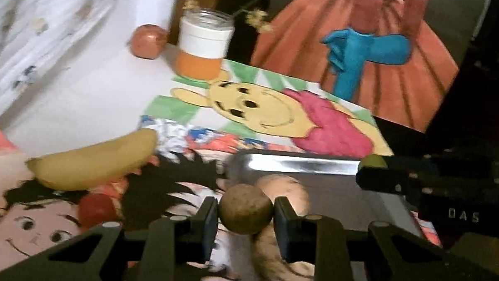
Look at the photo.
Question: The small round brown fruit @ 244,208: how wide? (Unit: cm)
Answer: About 2.6 cm across.

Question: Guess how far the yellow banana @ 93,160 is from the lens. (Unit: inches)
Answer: 9.4 in.

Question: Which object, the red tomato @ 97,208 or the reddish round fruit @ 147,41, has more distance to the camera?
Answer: The reddish round fruit, by depth.

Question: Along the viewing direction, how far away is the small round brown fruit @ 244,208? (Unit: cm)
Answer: 15.1 cm or so.

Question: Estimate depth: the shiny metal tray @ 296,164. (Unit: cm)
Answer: That's 35.0 cm.

